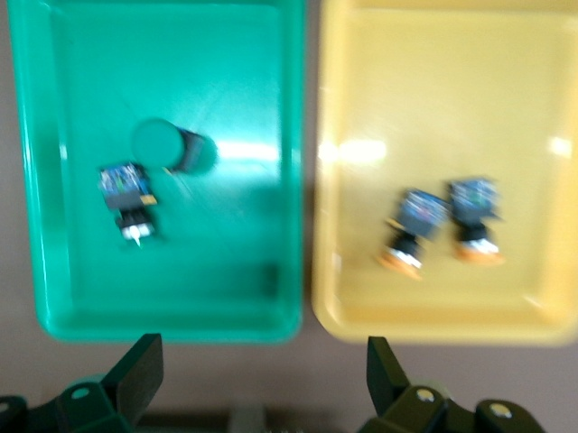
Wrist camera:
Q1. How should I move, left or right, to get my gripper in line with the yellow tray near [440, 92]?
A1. right

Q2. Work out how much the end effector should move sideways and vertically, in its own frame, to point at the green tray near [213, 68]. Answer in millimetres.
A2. left 60; up 180

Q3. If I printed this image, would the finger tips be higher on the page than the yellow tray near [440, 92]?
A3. no

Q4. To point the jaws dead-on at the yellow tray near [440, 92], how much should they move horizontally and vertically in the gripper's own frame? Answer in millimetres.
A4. right 154; up 158

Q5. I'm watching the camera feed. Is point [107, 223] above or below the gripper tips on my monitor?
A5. above

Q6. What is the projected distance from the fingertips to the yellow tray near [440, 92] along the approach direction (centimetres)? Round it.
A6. 18

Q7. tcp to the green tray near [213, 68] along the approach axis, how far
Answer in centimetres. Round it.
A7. 18

